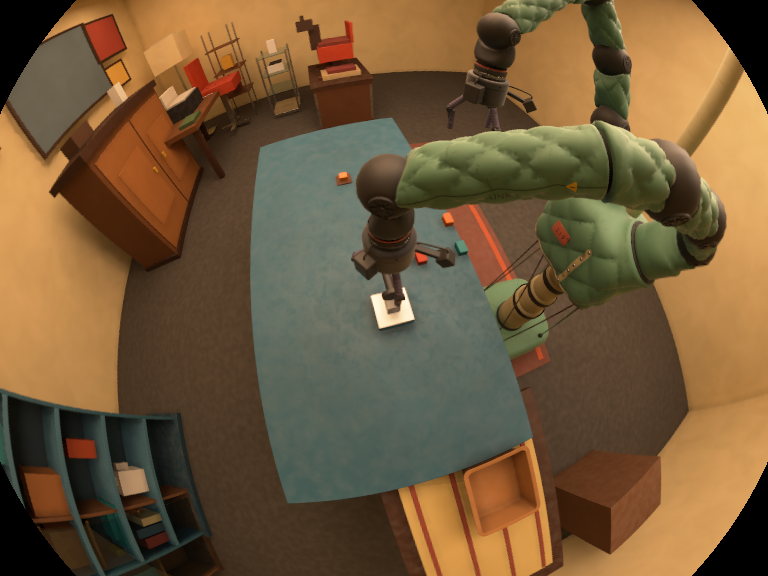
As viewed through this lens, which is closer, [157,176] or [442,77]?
[157,176]

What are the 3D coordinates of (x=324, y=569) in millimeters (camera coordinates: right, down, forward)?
(-370, 1749, 838)

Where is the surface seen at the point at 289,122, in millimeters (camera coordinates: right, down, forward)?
(-1166, -2042, 2524)

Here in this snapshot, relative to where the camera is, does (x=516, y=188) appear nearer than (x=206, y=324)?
Yes

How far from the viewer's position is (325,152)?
1027 millimetres

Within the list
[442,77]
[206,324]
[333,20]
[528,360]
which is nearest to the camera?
[528,360]

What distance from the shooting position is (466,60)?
308.4cm

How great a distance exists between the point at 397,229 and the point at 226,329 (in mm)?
1663

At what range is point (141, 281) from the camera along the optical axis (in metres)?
1.68

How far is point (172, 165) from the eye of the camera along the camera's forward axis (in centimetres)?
163.0

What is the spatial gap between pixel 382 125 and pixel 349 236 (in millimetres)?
726

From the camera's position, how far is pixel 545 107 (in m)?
2.29

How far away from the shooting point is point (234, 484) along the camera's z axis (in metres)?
1.07

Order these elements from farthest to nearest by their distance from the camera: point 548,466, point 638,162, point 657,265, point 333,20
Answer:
point 333,20
point 548,466
point 657,265
point 638,162

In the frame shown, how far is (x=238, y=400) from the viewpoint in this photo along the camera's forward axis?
1.31m

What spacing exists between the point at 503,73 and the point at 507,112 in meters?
3.45

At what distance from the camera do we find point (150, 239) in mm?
1443

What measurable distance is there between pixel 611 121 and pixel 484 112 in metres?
3.03

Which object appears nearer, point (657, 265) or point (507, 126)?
point (657, 265)

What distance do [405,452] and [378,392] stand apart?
0.18 m

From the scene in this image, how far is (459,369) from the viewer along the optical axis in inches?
25.47

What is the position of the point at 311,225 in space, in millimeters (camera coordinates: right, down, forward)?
(-255, -220, 851)

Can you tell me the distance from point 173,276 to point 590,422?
3.46 meters
